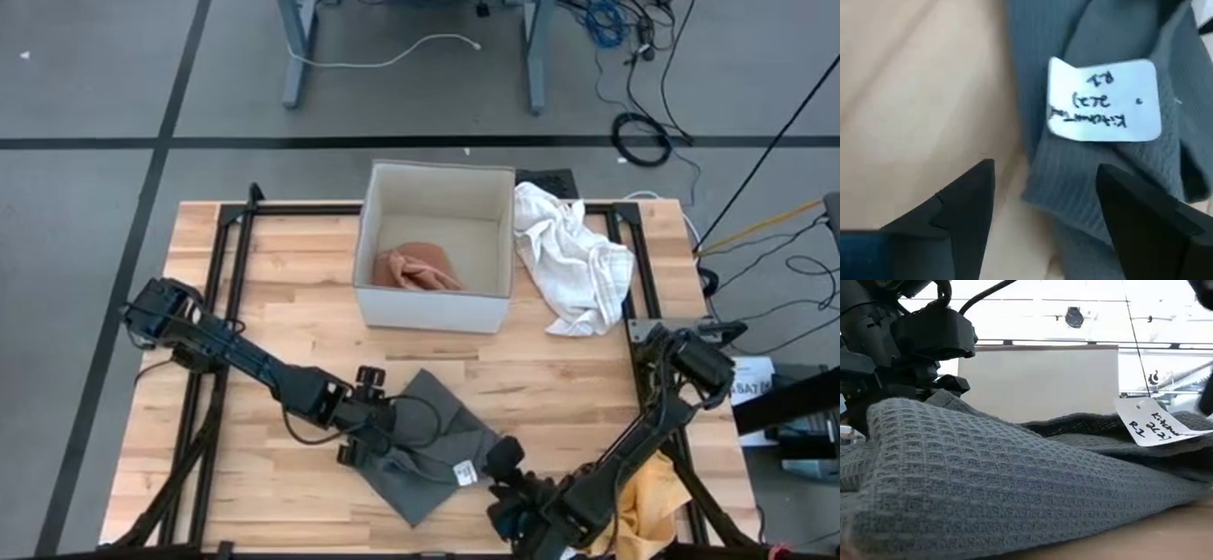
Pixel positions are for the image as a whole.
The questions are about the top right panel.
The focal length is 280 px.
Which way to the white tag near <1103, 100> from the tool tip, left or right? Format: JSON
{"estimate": "right"}
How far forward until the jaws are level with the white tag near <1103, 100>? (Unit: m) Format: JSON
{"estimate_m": 0.044}
